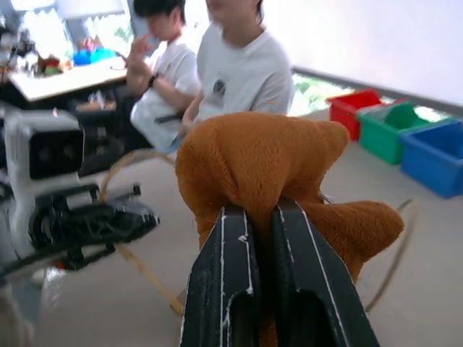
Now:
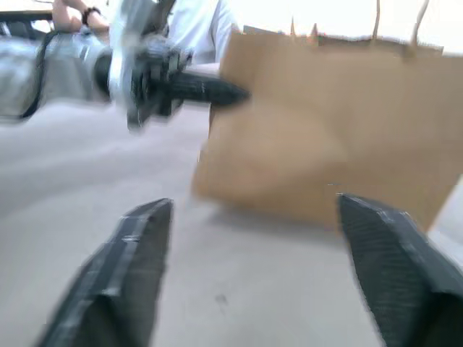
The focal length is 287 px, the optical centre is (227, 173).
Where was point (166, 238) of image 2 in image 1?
on the gripper
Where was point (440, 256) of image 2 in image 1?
on the gripper
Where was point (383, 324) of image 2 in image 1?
on the gripper
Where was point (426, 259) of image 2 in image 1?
on the gripper
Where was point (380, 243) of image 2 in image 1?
on the gripper
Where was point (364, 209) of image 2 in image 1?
on the gripper
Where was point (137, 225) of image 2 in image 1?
on the gripper
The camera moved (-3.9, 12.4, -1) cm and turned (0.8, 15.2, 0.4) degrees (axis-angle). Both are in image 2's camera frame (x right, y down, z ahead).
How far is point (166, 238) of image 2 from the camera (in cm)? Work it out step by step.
Same point in image 1: it moves with the camera, so can't triangulate
Depth ~ 9.4 cm
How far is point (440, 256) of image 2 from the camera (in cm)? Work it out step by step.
Same point in image 1: it moves with the camera, so can't triangulate
Depth ~ 6.2 cm
